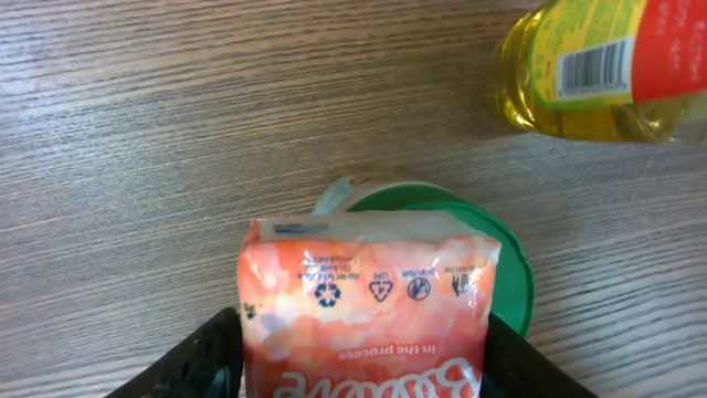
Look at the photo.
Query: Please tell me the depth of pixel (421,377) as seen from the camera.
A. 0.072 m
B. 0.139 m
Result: A
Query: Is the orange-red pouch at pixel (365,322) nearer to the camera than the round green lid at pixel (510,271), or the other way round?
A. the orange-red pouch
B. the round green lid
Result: A
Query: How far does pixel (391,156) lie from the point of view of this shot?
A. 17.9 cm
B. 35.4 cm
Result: A
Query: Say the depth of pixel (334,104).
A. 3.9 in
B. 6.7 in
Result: B
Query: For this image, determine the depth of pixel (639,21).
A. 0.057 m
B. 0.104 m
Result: B
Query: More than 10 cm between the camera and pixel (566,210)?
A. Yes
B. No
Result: A
